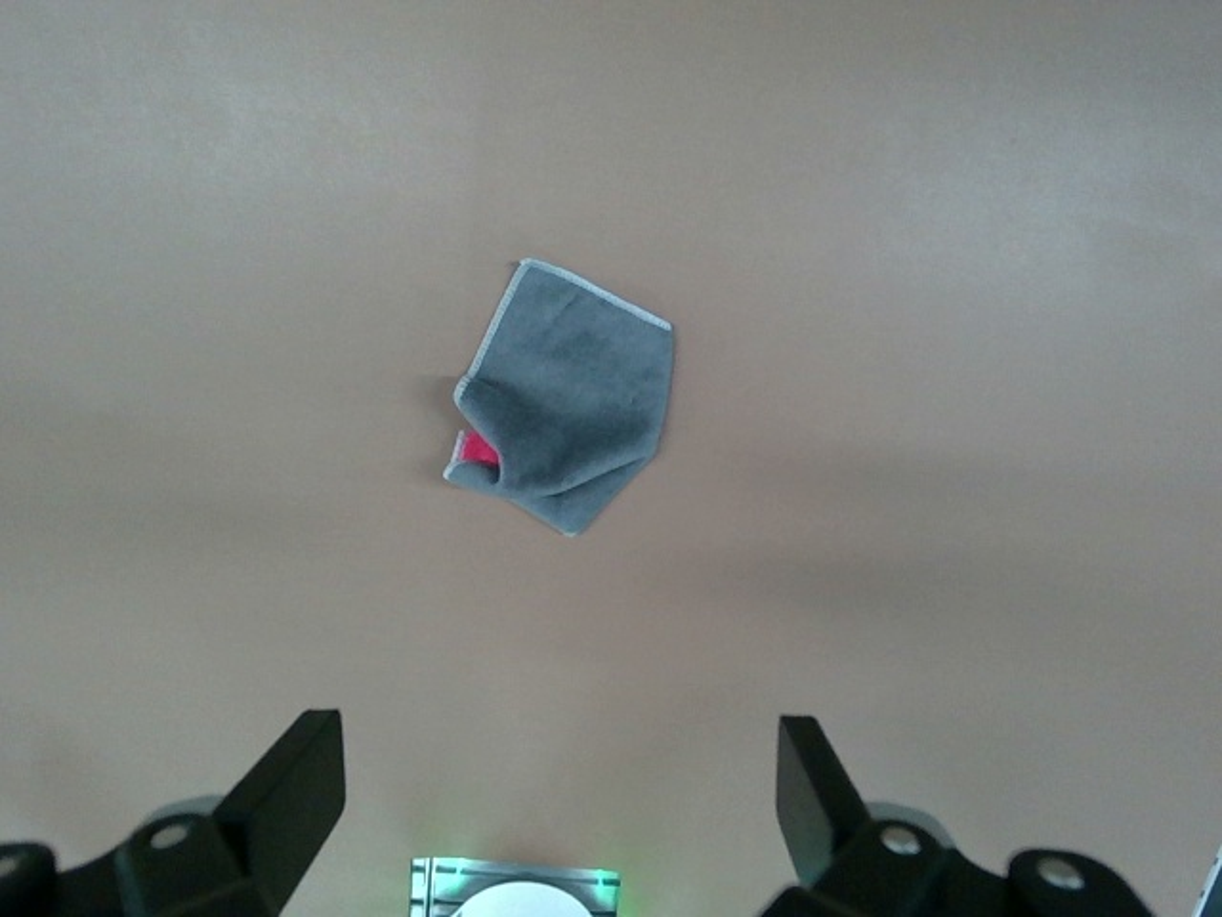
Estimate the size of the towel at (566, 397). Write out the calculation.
True size ≈ 17.1 cm
Opposite edges: (514, 503), (617, 296)
Apparent size = √((617 − 514)² + (503 − 296)²) = 231 px
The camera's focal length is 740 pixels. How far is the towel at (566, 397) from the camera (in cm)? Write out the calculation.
Distance from the camera = focal length × true size / apparent size = 740 × 17.1 / 231 = 54.8 cm
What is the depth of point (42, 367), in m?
0.557
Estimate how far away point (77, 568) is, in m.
0.600
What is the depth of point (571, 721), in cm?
64.8
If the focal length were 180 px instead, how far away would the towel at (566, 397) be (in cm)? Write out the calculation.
Distance from the camera = focal length × true size / apparent size = 180 × 17.1 / 231 = 13.3 cm
